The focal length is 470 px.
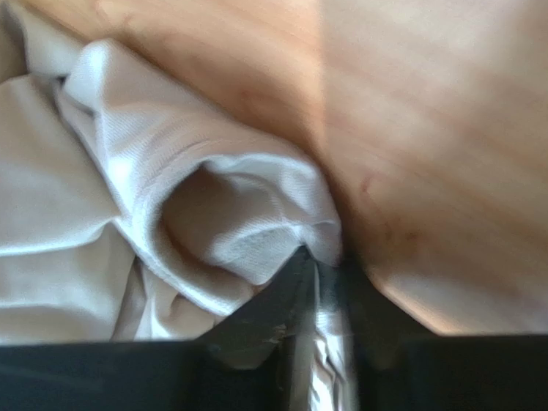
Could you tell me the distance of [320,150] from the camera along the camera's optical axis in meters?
0.115

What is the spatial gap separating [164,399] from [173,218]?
0.122 metres

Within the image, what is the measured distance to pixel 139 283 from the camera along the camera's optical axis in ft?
0.805

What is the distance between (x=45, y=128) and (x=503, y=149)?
0.181 m

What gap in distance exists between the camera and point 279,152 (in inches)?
4.65

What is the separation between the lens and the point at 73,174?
197 millimetres

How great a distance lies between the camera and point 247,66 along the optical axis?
0.114 meters

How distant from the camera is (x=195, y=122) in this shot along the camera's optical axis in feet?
0.433

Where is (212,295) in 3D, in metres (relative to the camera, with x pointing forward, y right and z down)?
(0.157, -0.019, 0.029)

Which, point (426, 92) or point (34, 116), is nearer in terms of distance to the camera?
point (426, 92)

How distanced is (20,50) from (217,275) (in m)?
0.142

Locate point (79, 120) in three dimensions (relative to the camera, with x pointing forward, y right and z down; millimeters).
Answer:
(189, -74, -33)

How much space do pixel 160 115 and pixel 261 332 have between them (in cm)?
8.0

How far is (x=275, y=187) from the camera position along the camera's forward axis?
5.03 inches

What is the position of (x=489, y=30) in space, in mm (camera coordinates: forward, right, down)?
(59, 28, -23)

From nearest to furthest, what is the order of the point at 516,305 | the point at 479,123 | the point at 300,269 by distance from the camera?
1. the point at 479,123
2. the point at 516,305
3. the point at 300,269

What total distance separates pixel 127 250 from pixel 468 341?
21.7 cm

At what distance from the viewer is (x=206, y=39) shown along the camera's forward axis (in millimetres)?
120

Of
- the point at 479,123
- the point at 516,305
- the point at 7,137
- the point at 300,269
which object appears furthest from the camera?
the point at 7,137

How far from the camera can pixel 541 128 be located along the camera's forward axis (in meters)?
0.063

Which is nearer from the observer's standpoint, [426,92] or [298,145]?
[426,92]

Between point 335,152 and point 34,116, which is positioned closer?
point 335,152

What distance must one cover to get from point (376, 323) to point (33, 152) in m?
0.164
